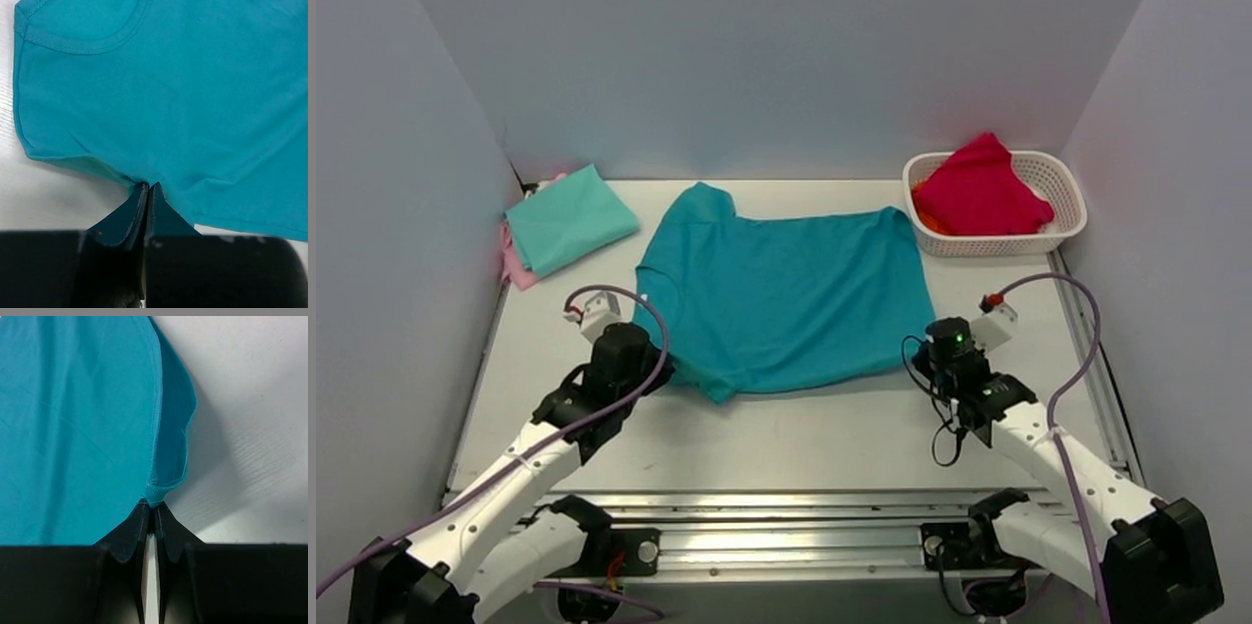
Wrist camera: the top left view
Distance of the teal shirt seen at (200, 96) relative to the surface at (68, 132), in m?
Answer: About 0.165 m.
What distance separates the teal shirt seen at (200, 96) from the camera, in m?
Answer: About 0.316 m.
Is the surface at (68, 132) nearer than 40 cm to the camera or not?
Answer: Yep.
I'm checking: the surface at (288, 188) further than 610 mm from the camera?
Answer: Nope.
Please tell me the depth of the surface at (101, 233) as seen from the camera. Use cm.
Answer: About 7.4 cm.
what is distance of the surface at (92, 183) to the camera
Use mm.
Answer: About 256 mm.
